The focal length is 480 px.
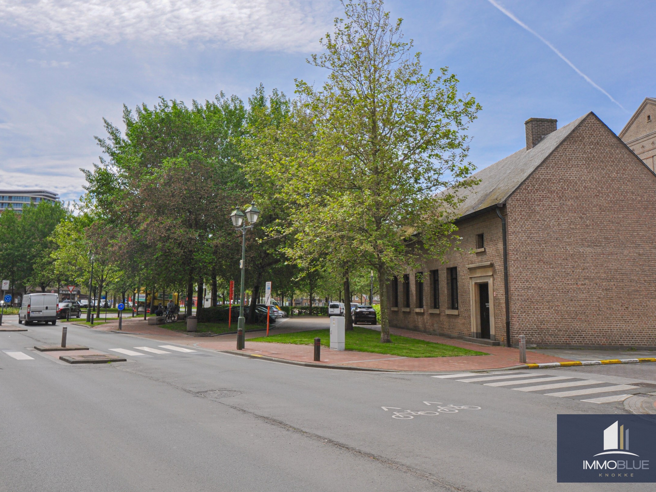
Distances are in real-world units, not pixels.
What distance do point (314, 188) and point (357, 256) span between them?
347 centimetres

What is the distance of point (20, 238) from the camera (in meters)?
60.2

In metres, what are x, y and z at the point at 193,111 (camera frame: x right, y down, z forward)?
(-10.05, -10.09, 35.35)

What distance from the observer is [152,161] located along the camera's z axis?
31348mm

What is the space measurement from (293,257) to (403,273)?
4932 millimetres

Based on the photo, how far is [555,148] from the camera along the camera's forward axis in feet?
69.8

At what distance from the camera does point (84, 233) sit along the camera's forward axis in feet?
101

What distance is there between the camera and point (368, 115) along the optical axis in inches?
777

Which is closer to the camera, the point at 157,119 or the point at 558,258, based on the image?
the point at 558,258

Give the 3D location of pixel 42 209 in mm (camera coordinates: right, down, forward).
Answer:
(-38585, -4957, 63292)

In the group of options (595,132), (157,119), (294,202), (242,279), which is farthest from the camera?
(157,119)

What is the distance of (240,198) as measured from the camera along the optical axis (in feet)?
91.2

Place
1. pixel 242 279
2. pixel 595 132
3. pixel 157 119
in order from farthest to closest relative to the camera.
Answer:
pixel 157 119
pixel 595 132
pixel 242 279

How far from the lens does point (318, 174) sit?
19.5m

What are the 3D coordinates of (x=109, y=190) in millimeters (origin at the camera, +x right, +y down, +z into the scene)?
(-15101, -3847, 32392)

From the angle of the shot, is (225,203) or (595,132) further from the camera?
(225,203)

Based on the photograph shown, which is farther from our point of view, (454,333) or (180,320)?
(180,320)

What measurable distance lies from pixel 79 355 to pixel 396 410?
438 inches

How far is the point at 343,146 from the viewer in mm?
20261

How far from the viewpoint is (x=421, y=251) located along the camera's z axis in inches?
991

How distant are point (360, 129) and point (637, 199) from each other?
13.0m

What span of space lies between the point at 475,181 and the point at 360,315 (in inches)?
803

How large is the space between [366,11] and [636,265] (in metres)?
16.1
